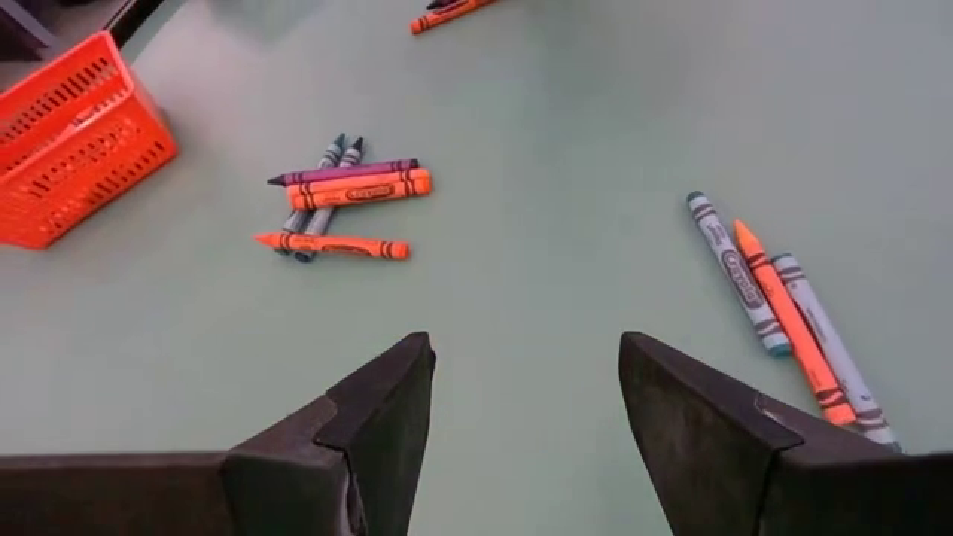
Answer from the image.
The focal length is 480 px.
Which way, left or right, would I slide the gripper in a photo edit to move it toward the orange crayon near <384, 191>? left
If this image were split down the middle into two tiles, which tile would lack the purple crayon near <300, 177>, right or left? right
